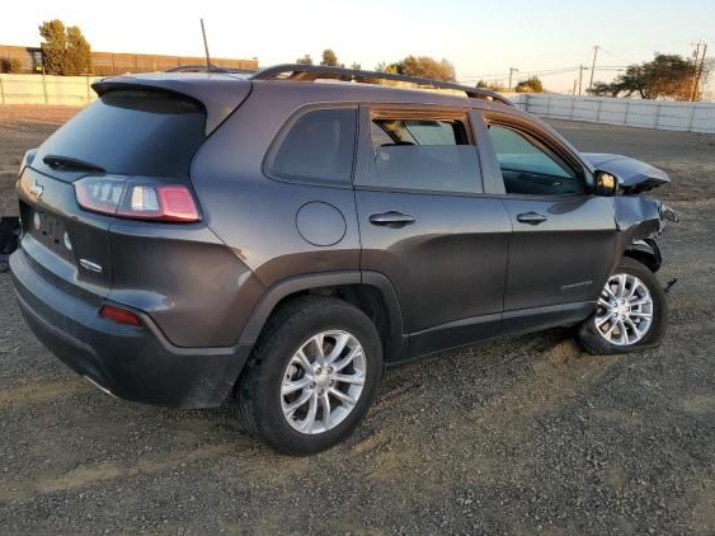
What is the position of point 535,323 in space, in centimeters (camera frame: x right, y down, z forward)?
(111, 35, 413)

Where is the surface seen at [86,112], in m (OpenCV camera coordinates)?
(-1.39, -0.80, 3.35)

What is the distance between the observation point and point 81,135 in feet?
10.3

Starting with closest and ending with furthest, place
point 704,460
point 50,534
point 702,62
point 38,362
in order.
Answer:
1. point 50,534
2. point 704,460
3. point 38,362
4. point 702,62

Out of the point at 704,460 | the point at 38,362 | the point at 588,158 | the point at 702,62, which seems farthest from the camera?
the point at 702,62

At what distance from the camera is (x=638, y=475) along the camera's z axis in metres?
3.19

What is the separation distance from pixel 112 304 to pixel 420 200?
1576mm

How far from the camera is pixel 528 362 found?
4.44 meters

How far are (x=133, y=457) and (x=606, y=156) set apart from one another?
5.41 m

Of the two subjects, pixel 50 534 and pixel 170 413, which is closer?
pixel 50 534

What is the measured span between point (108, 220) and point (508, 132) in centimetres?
246

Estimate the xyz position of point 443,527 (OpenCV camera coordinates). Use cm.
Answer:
(36, 109, 275)

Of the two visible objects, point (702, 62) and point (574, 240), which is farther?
point (702, 62)

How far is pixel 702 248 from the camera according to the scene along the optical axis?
797cm

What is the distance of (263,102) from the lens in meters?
2.93

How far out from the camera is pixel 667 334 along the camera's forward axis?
5067mm

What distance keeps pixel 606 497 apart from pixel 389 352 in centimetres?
123

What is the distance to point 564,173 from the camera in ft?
14.0

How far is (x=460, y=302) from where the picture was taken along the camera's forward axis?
144 inches

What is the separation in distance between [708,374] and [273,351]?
10.1 ft

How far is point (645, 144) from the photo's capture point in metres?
29.7

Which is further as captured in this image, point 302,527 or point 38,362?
point 38,362

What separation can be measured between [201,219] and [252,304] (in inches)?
17.0
